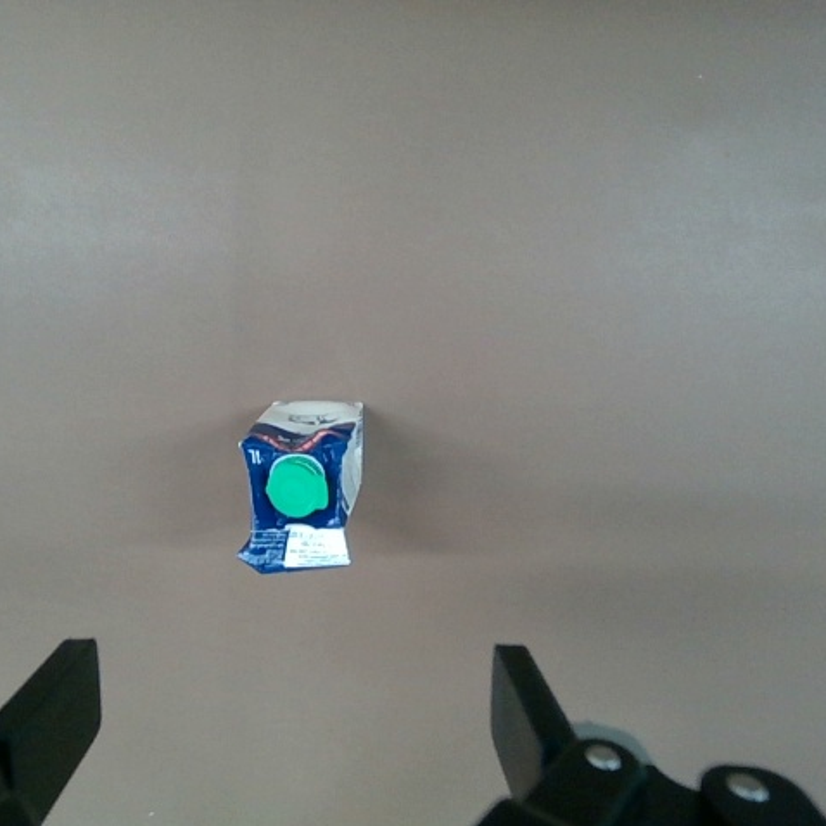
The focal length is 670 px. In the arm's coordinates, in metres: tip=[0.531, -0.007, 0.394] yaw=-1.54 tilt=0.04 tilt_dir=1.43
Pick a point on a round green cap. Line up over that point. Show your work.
Round green cap: at (298, 479)
Spot straight below the gripper: (339, 484)
Gap right in the picture ≈ -0.022 m
Gap up in the picture ≈ 0.005 m
Picture right, in the arm's axes = (cos(yaw), sin(yaw)) = (cos(-1.54), sin(-1.54)) = (0.031, -1.000)
Picture up, in the arm's axes = (-sin(yaw), cos(yaw)) = (1.000, 0.031)
Move = gap right × picture right + gap up × picture up = -0.022 × (0.031, -1.000) + 0.005 × (1.000, 0.031) = (0.004, 0.022) m
Target = tip + move = (0.531, -0.007) + (0.004, 0.022) = (0.535, 0.015) m
Distance to move = √(0.004² + 0.022²) = 0.022 m
Lined up already (within 0.02 m)? 0.022 ≥ 0.02, so no
